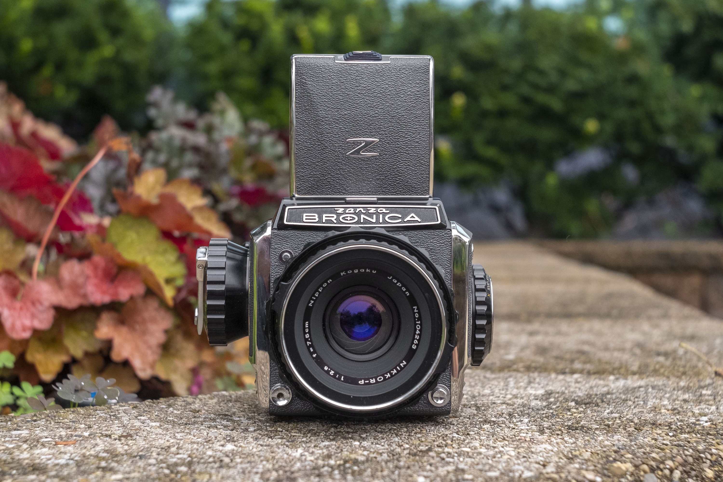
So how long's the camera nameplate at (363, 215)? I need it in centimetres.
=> About 7.0 centimetres
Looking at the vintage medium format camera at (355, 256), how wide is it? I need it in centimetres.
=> About 13.2 centimetres
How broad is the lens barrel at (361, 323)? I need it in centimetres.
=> About 8.0 centimetres
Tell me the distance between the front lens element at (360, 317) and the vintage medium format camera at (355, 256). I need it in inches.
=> About 1.3 inches
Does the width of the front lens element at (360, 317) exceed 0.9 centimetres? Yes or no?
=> Yes
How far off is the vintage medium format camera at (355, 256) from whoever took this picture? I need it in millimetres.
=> About 427 millimetres
